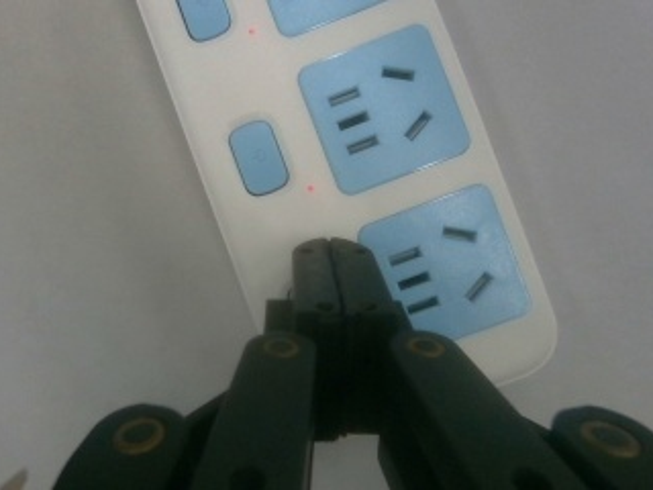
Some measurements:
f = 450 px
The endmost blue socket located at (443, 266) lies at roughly 11.1 centimeters from the camera.
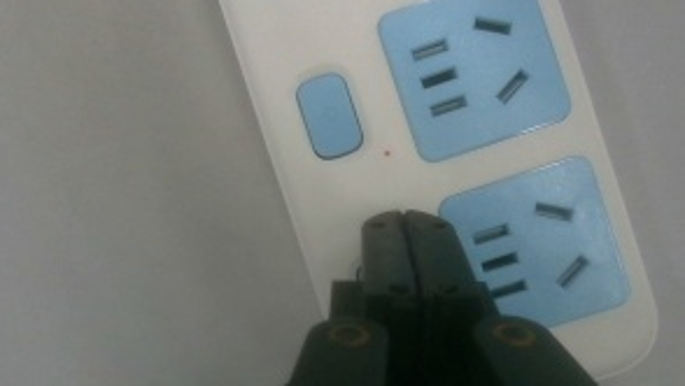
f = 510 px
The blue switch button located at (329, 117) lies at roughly 11.2 centimeters from the camera.
